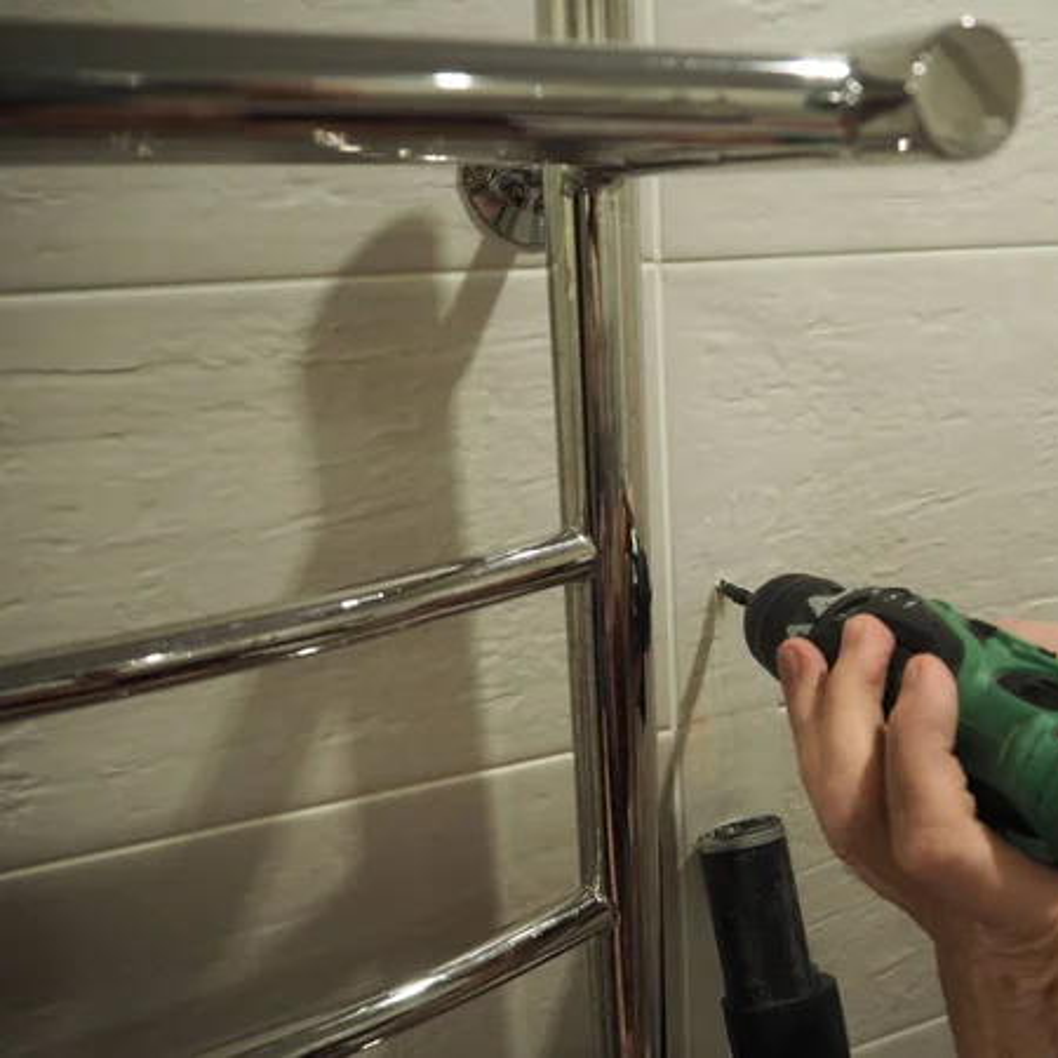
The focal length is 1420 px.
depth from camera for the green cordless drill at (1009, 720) about 47.2 cm
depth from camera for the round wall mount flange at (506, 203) about 55.7 cm
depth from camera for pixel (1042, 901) about 46.2 cm
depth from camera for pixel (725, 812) about 71.2 cm
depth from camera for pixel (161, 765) about 56.6 cm
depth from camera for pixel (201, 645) about 45.7 cm
